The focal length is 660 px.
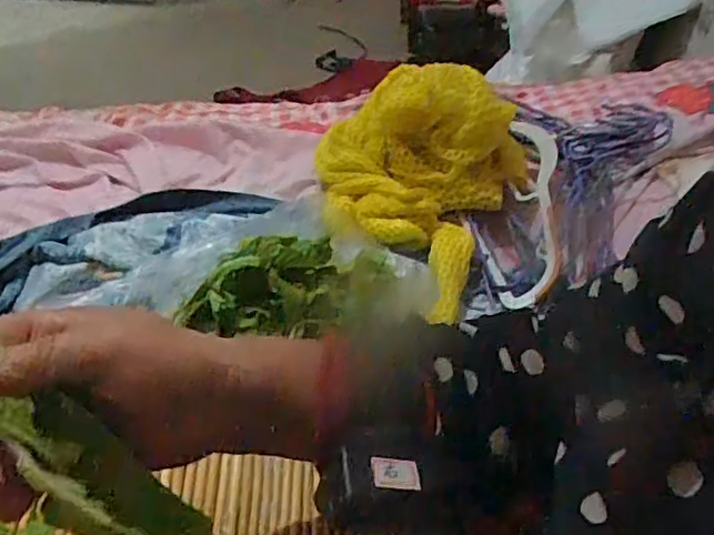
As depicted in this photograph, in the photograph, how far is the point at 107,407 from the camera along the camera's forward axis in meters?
0.288

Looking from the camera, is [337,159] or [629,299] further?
[337,159]

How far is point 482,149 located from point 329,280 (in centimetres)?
25.3

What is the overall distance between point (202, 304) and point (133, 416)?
25.8cm

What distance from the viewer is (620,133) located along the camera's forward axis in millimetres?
800

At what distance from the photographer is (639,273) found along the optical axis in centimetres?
29.4

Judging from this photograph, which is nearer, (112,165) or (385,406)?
(385,406)

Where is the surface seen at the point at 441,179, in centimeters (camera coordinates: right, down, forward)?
(9.1, -9.5, 70.5)

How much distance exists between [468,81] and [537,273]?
0.740 ft

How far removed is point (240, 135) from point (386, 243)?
282 mm

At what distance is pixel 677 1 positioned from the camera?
171.7cm

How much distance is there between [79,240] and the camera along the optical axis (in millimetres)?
683

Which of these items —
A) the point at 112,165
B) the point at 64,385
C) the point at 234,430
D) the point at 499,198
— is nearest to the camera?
the point at 64,385

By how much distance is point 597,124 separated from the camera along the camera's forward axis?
32.63 inches

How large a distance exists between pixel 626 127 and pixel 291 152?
16.85 inches

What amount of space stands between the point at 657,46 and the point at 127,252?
1420 mm

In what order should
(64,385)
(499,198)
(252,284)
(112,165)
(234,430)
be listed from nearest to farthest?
1. (64,385)
2. (234,430)
3. (252,284)
4. (499,198)
5. (112,165)

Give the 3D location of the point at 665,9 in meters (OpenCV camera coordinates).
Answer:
(0.817, -0.684, 1.703)

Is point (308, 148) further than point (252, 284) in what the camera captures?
Yes

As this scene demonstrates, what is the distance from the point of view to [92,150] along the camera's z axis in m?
0.862

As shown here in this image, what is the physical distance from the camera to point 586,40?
1.695 m

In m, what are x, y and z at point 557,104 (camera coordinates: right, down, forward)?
(0.280, -0.227, 0.907)

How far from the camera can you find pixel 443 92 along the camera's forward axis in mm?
681
